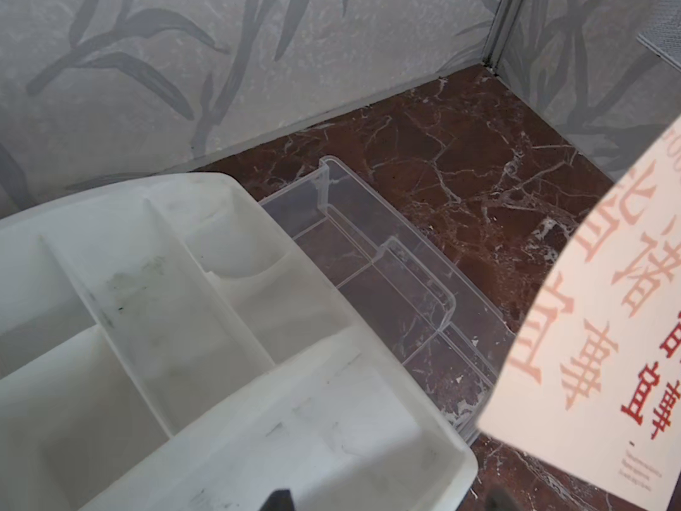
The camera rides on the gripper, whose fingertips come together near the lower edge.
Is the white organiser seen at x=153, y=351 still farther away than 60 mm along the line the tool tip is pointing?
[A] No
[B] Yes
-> B
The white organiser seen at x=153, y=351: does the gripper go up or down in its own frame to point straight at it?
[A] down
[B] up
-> A
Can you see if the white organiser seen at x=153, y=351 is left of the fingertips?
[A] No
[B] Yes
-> B
